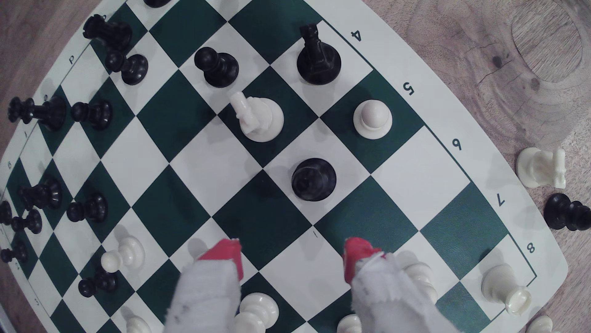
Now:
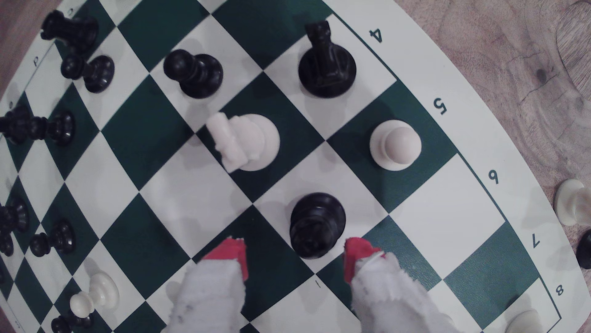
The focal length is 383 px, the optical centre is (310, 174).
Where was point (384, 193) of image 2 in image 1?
[366, 158]
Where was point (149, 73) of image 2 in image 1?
[178, 68]
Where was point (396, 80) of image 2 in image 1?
[373, 69]
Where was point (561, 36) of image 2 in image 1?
[516, 27]
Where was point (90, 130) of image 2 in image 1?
[126, 116]
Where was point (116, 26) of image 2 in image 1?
[148, 30]
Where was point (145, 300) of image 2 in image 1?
[168, 258]
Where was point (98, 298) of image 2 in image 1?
[127, 258]
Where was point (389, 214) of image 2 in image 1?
[371, 174]
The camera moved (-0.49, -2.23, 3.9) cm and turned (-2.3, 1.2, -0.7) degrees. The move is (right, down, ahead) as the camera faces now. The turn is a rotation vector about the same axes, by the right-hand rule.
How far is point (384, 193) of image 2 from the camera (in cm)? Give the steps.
In image 1: (366, 158)
Lens distortion: small
Without the rotation = (366, 158) rotated by (2.3, -1.2, 0.7) degrees = (358, 143)
Disparity in y = 143 - 193 = -50 px
Pixels from centre = 143 - 174 = -31 px
Depth = (focal length * move down - pixels from centre * move ahead) / disparity = (383 * (-2.23) - (-31) * 3.9) / (-50) = (-854.09 - (-120.9)) / (-50) = -733.19 / (-50) = 14.7 cm
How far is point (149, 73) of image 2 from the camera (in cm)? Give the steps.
In image 1: (178, 68)
Lens distortion: too large to triangulate
Estimated depth: about 14.8 cm
